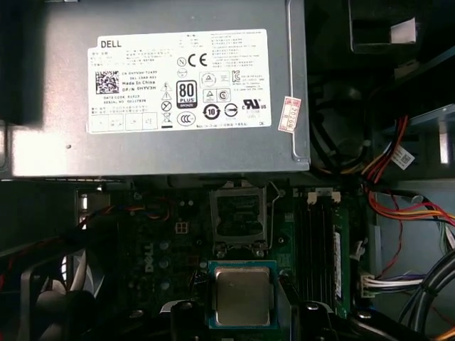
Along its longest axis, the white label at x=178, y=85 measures 0.078 metres.
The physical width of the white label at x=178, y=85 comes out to 0.042 metres.
